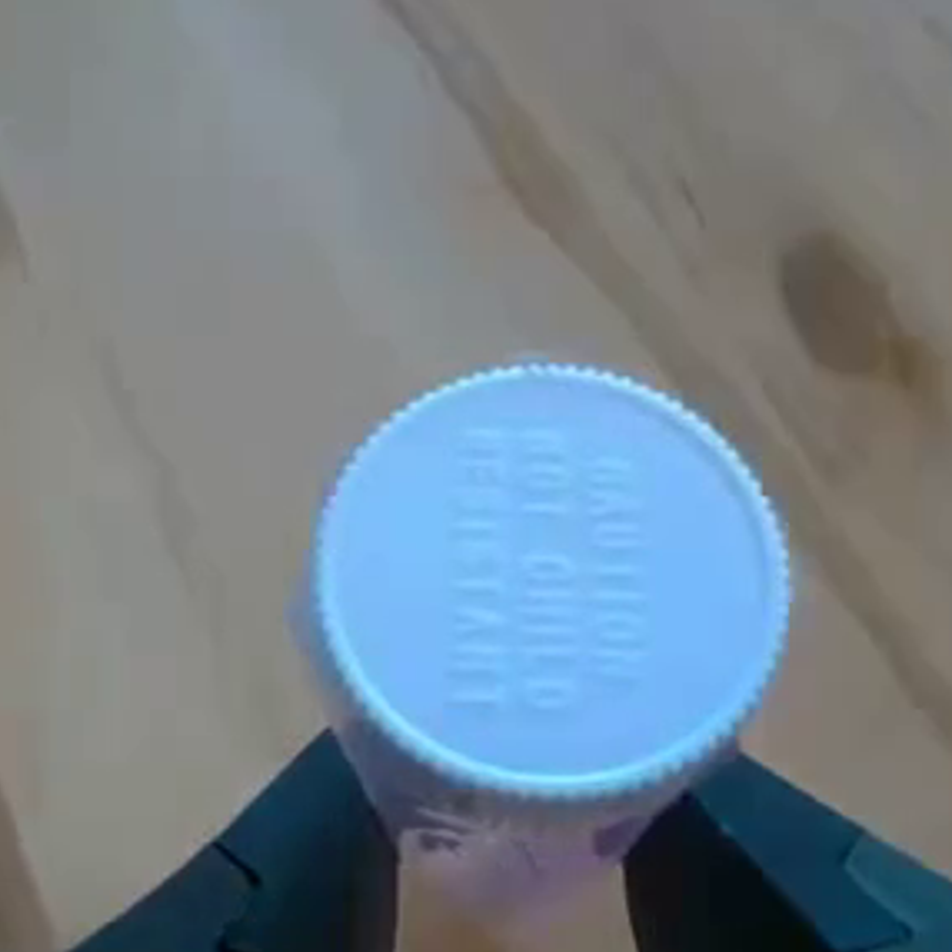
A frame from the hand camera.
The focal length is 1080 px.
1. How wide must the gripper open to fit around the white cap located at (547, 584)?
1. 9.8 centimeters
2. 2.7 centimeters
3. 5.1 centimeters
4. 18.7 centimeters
2.
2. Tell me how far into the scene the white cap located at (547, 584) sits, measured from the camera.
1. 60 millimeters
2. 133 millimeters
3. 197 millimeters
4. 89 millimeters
1.
